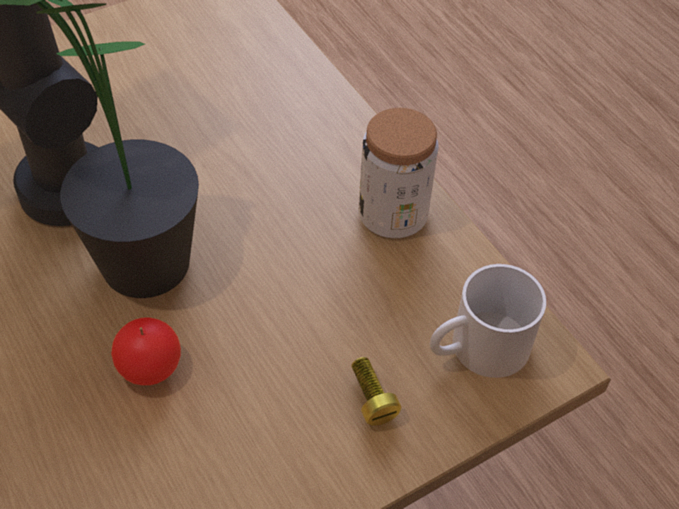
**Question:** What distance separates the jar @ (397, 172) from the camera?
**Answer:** About 40.6 in.

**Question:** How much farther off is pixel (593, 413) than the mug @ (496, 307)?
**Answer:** My estimate is 31.9 in.

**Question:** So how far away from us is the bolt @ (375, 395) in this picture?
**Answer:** 38.1 in.

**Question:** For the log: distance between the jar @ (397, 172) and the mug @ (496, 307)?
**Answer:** I'd say 7.1 in.

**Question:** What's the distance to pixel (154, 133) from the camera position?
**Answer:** Maybe 47.9 in.

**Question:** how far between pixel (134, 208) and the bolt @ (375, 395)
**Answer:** Looks like 11.9 in.

